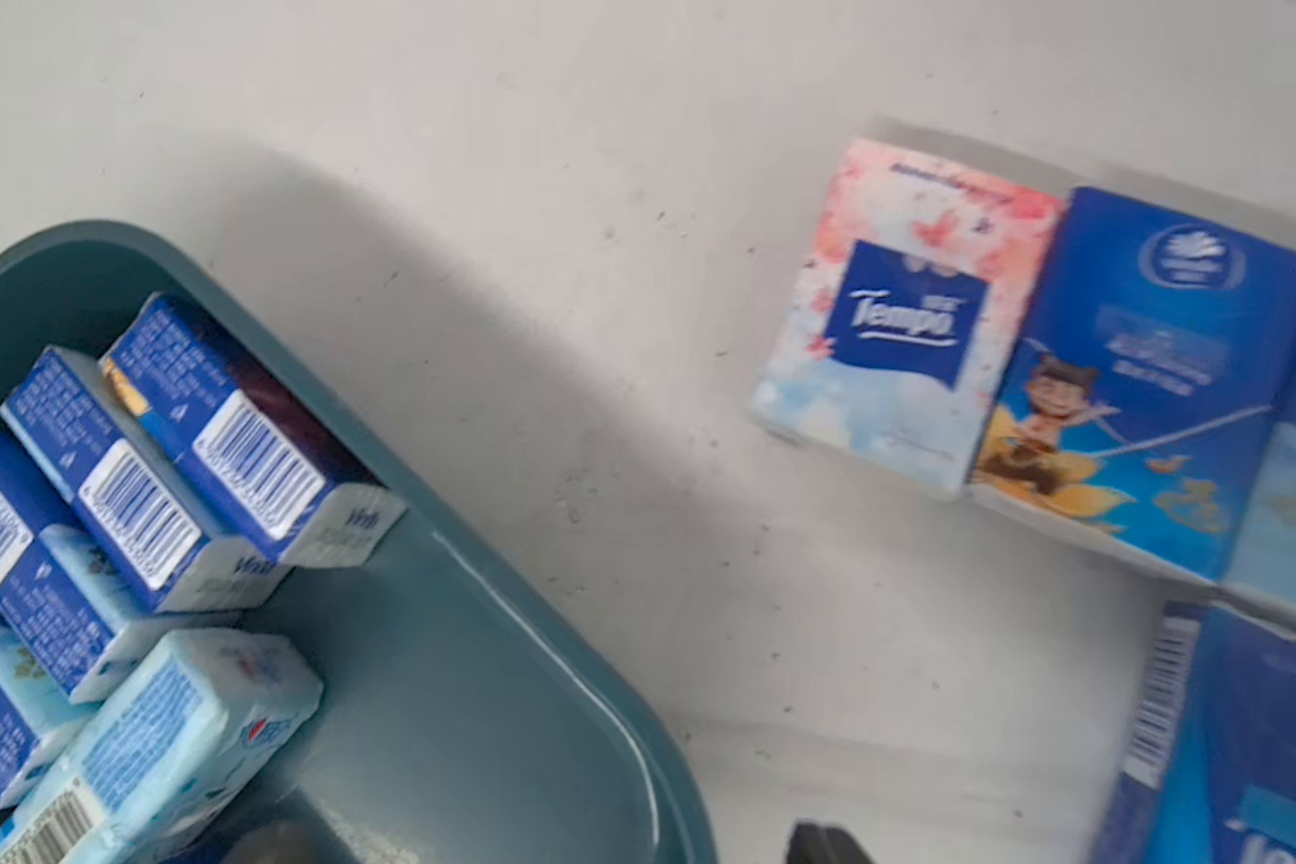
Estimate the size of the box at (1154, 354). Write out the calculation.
Actual size: about 7.3 cm
Edges: (1093, 532), (1201, 221)
Size in the image = sqrt((1201 - 1093)^2 + (532 - 221)^2) = 329 px
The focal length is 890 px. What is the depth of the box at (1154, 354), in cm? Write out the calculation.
Distance from the camera = focal length * actual size / size in the image = 890 * 7.3 / 329 = 19.7 cm
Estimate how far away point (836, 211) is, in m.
0.226
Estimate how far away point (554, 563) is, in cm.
25.2
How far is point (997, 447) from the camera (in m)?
0.206
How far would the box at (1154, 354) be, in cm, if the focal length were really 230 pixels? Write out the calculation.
Distance from the camera = focal length * actual size / size in the image = 230 * 7.3 / 329 = 5.1 cm
